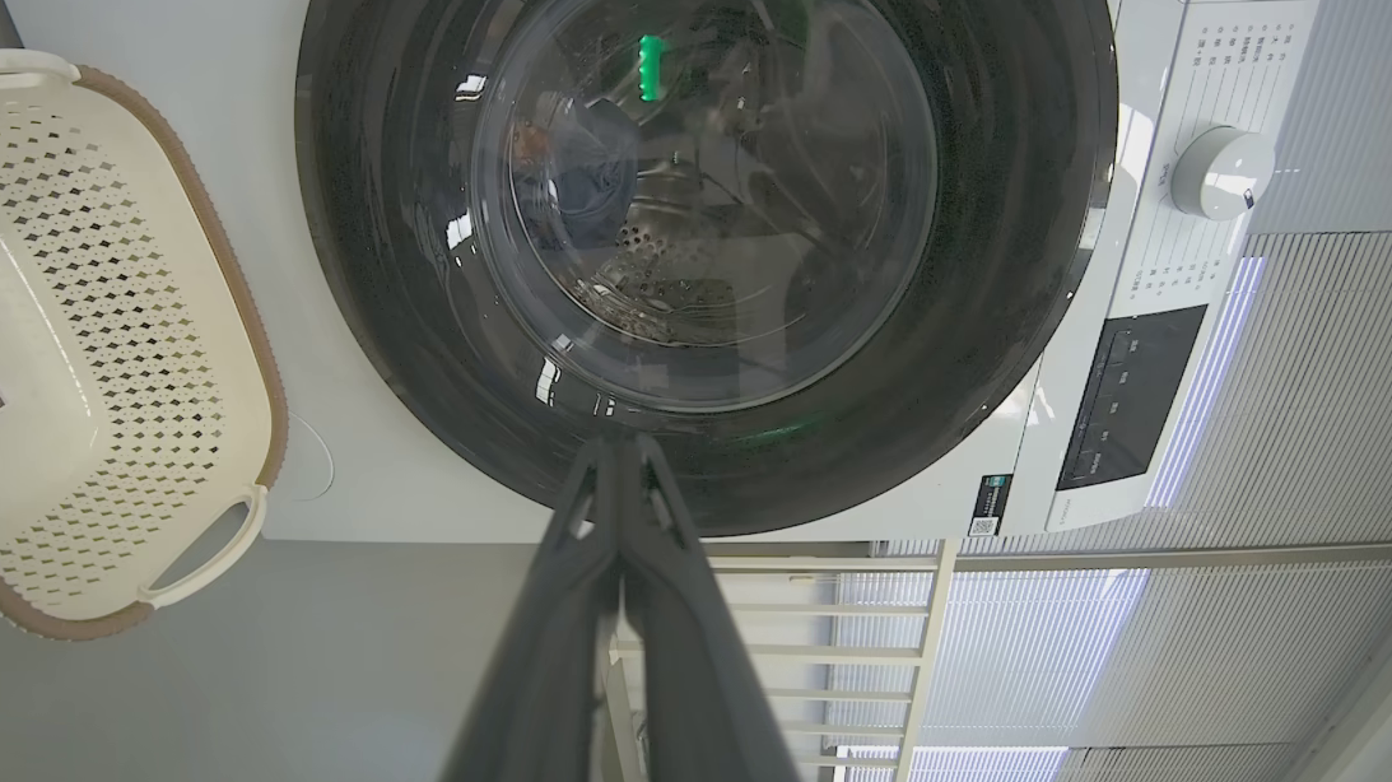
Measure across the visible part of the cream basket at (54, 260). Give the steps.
True size ~ 28.1 cm
Opposite edges: (54, 57), (54, 637)
Size in pixels = 637 - 57 = 580 px
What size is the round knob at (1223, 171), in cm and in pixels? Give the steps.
True size ~ 5.1 cm
Opposite edges: (1212, 218), (1234, 129)
Size in pixels = sqrt((1234 - 1212)**2 + (218 - 129)**2) = 92 px
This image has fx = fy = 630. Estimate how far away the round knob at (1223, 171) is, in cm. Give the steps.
Distance = focal length * true size / size in pixels = 630 * 5.1 / 92 = 34.9 cm
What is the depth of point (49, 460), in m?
0.40
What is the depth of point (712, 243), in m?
0.42
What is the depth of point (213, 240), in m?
0.41
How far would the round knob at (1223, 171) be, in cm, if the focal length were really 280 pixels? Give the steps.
Distance = focal length * true size / size in pixels = 280 * 5.1 / 92 = 15.5 cm
